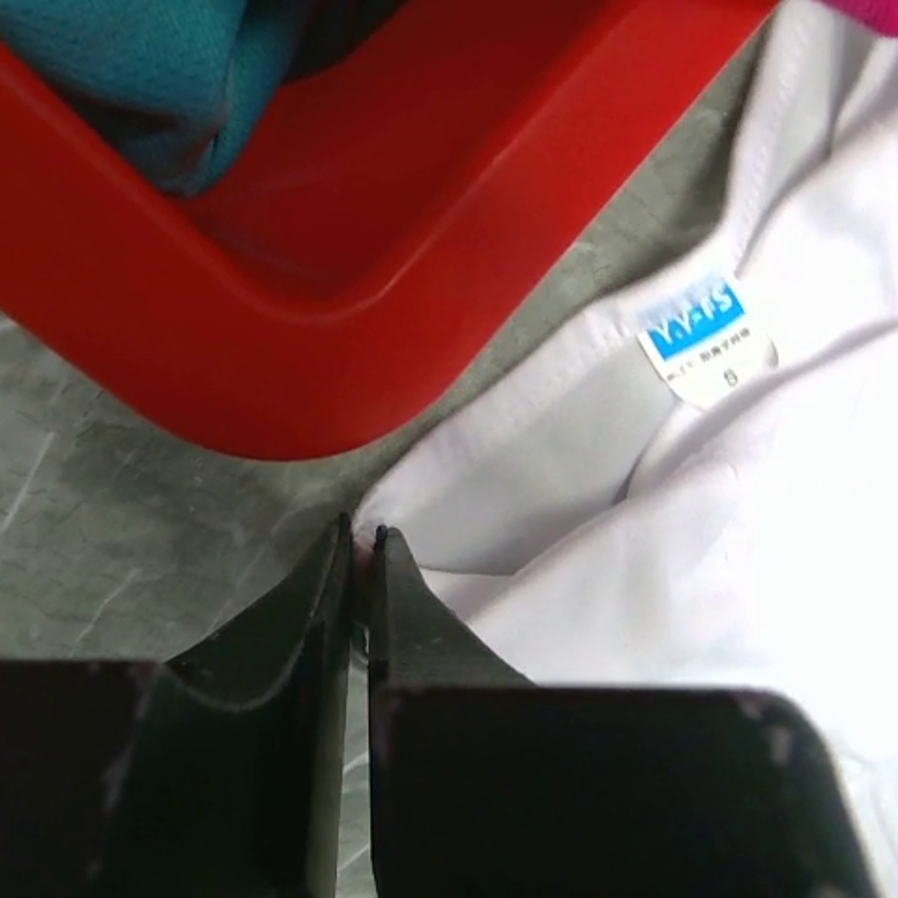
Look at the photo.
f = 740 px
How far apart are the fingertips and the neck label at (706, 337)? 98 mm in a straight line.
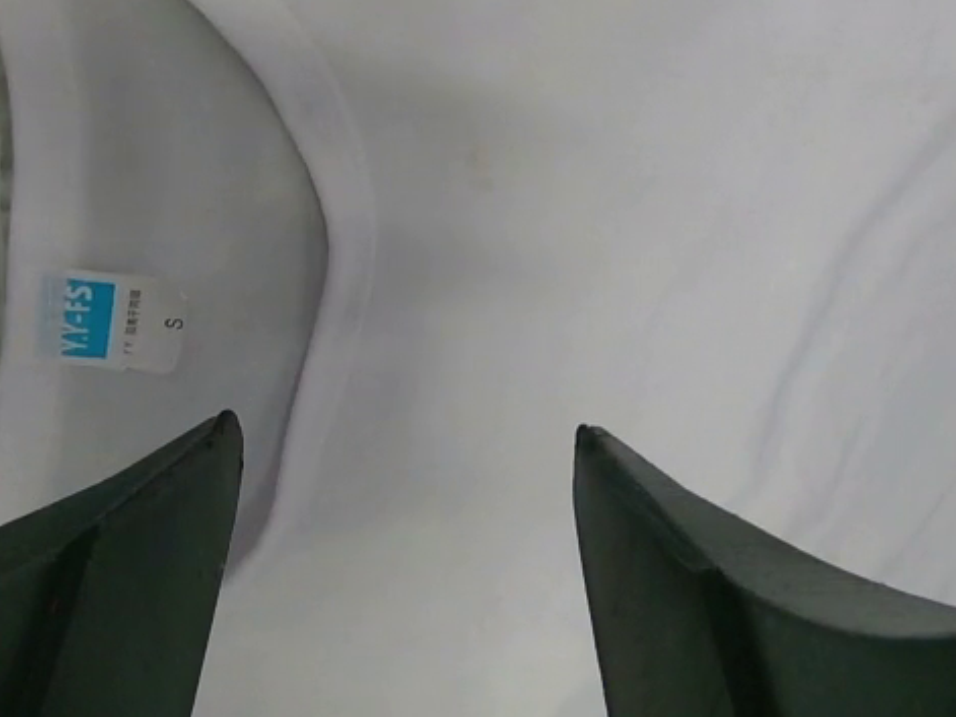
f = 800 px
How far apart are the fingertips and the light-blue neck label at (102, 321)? 83 mm in a straight line.
